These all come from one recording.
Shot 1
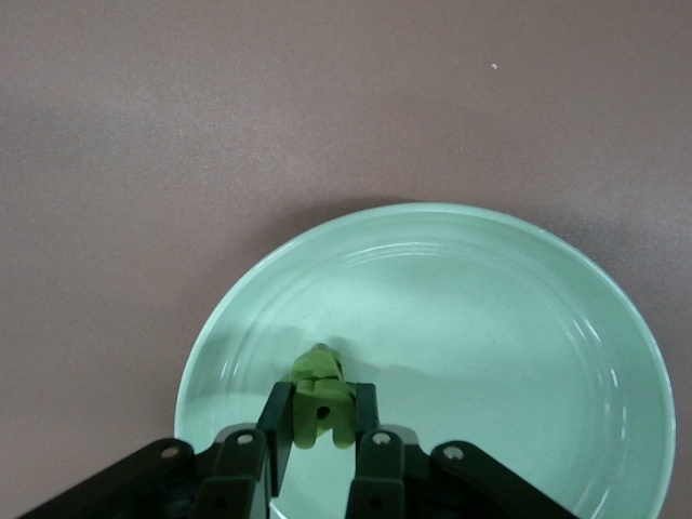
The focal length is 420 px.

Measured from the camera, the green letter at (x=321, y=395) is 15.2 cm away.
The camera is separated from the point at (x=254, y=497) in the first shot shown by 8.8 cm.
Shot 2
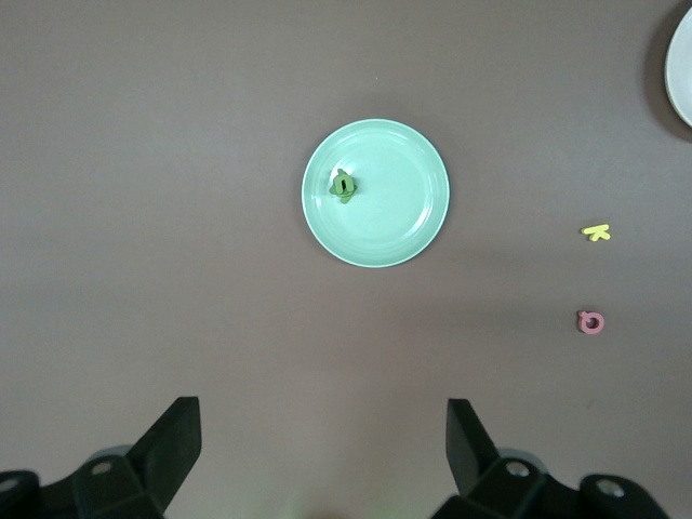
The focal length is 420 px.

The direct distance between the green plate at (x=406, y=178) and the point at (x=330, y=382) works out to 32.5 cm.
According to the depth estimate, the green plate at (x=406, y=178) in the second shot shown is 58.4 cm from the camera.
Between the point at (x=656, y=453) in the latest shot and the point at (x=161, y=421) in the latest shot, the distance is 77.0 cm.
